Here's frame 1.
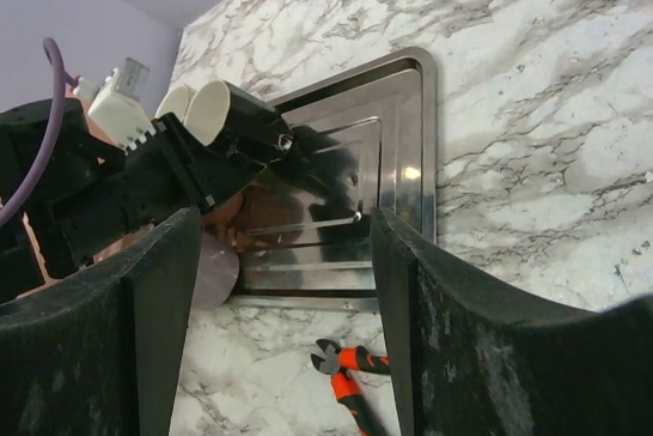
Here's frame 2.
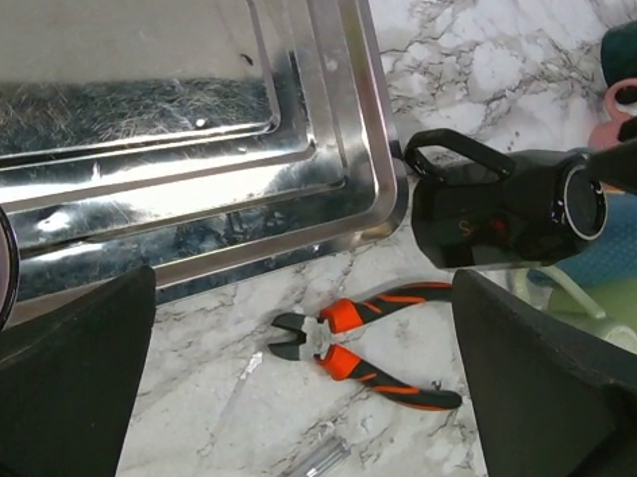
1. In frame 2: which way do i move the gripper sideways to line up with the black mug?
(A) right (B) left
(A)
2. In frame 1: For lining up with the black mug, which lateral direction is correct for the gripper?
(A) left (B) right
(A)
